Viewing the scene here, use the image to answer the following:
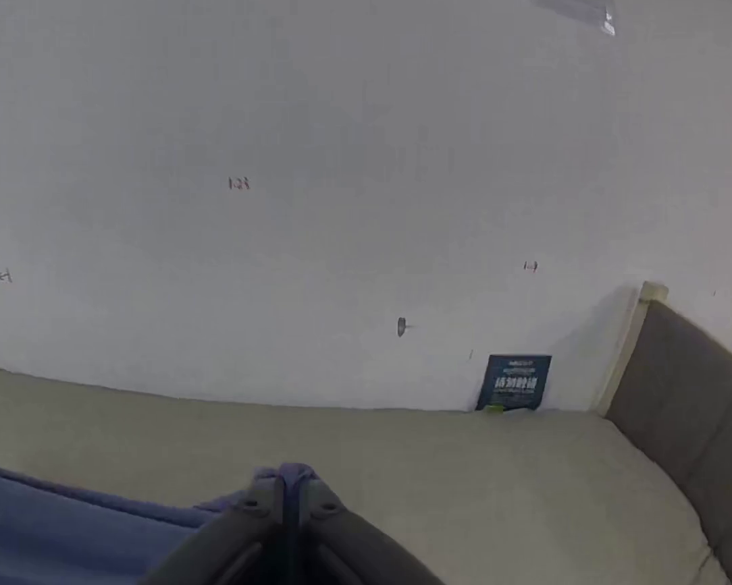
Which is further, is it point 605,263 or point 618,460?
point 605,263

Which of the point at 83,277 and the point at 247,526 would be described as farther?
the point at 83,277

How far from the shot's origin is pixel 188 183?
661 mm

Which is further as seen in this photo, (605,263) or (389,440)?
(605,263)

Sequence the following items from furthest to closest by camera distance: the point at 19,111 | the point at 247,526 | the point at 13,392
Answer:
the point at 13,392, the point at 19,111, the point at 247,526

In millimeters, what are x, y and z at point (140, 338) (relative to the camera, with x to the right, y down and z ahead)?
(-499, 99, 750)

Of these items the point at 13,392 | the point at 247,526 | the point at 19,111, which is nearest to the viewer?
the point at 247,526

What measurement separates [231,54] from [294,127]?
185 millimetres

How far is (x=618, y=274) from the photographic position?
82.0 centimetres

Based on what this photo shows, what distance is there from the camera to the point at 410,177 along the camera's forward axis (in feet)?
2.315

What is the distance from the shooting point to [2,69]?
1.623 ft

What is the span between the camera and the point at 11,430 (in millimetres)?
530

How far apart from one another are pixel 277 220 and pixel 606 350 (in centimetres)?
86.6

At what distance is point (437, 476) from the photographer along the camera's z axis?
2.098 ft

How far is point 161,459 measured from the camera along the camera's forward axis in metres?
0.580

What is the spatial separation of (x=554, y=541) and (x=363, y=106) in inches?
31.83

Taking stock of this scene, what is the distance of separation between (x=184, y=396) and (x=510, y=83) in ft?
3.182

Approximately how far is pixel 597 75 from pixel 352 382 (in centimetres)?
87.5

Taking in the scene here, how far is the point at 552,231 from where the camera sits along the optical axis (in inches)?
30.29

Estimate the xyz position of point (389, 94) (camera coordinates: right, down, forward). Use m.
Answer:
(0.055, -0.360, 0.649)

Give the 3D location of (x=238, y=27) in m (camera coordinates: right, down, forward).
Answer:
(-0.209, -0.494, 0.572)

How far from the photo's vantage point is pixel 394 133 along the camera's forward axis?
675mm

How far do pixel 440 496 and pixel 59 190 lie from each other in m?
0.971
